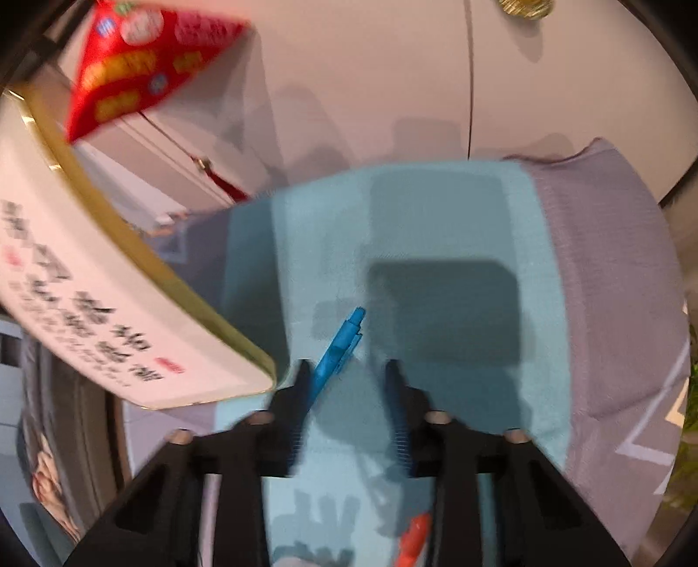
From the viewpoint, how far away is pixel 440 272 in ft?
0.523

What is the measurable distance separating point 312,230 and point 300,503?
0.204 meters

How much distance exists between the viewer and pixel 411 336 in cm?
15.7

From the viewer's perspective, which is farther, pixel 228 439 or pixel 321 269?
pixel 321 269

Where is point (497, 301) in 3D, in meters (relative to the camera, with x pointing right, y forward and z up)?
(0.091, 0.145, -0.002)

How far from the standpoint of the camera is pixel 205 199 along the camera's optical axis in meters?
0.496

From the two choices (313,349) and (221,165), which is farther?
(221,165)

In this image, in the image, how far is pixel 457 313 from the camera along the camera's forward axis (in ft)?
0.496

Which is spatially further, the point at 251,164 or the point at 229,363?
the point at 251,164

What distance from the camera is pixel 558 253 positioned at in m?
0.136

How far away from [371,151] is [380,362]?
0.367m

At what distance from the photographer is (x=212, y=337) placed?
11.8 cm

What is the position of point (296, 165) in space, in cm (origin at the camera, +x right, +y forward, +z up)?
(-9.2, 44.1, 23.9)

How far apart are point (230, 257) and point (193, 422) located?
0.151 meters

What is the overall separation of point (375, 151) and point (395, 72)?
0.161 m

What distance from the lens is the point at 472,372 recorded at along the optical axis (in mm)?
141

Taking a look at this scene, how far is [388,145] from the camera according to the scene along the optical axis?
0.379 meters
